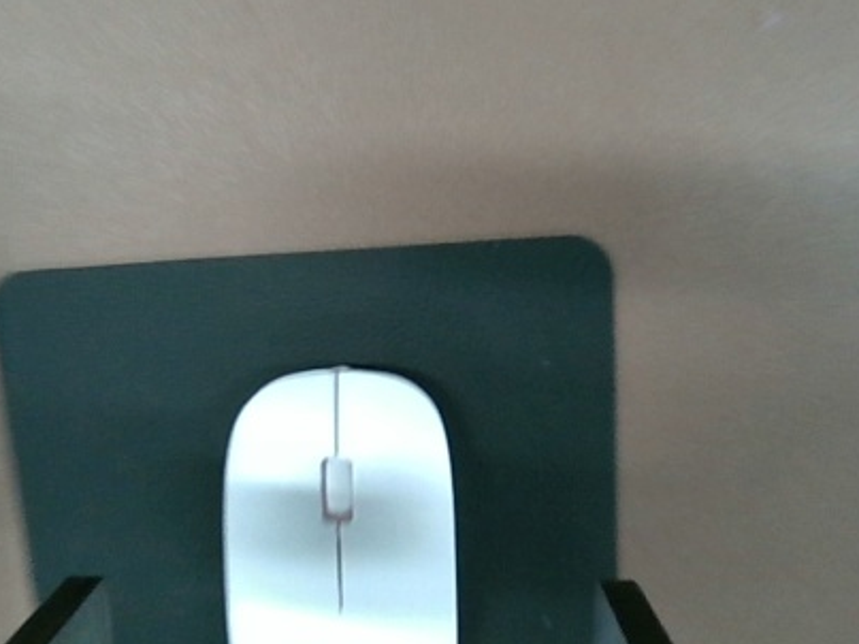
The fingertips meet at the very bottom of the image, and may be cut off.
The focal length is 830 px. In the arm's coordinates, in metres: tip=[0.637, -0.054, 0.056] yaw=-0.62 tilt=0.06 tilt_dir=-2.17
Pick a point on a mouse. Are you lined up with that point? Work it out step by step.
Mouse: at (337, 495)
Where the gripper would land: (359, 556)
Error right in the picture ≈ -0.005 m
Error up in the picture ≈ 0.015 m
Picture right, in the arm's axes = (cos(yaw), sin(yaw)) = (cos(-0.62), sin(-0.62)) = (0.814, -0.581)
Picture up, in the arm's axes = (-sin(yaw), cos(yaw)) = (0.581, 0.814)
Move = error right × picture right + error up × picture up = -0.005 × (0.814, -0.581) + 0.015 × (0.581, 0.814) = (0.005, 0.015) m
Target = tip + move = (0.637, -0.054) + (0.005, 0.015) = (0.642, -0.039) m
Length of the move = √(0.005² + 0.015²) = 0.016 m
Lined up (within 0.02 m)? 0.016 < 0.02, so yes
